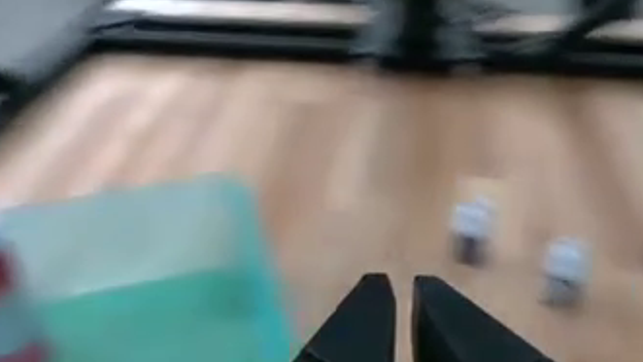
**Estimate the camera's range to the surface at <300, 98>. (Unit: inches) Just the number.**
25.6

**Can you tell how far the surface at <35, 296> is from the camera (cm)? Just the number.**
39.8

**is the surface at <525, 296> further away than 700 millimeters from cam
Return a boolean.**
false

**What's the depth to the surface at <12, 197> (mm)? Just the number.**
510

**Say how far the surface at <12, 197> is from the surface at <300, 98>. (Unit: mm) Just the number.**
281

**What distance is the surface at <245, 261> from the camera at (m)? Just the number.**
0.427

